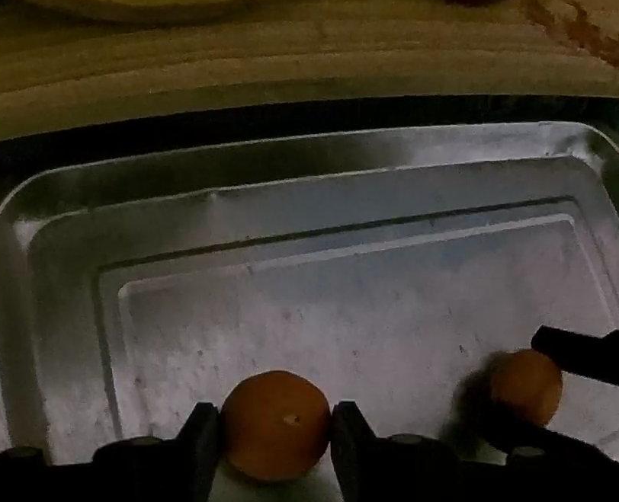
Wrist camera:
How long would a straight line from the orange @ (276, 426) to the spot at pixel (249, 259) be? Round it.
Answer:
My estimate is 7 centimetres.
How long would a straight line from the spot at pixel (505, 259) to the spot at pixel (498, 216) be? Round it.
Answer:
My estimate is 2 centimetres.
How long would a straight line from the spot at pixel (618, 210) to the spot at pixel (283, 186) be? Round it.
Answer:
My estimate is 17 centimetres.
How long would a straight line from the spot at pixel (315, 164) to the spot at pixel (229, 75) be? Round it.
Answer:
My estimate is 6 centimetres.
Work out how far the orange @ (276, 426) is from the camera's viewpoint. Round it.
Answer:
Maybe 15 centimetres.
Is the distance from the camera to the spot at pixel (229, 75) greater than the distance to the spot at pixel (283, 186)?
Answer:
no
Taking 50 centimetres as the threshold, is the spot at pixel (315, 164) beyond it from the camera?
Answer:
no
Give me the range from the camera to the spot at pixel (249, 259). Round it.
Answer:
Estimated at 20 centimetres.
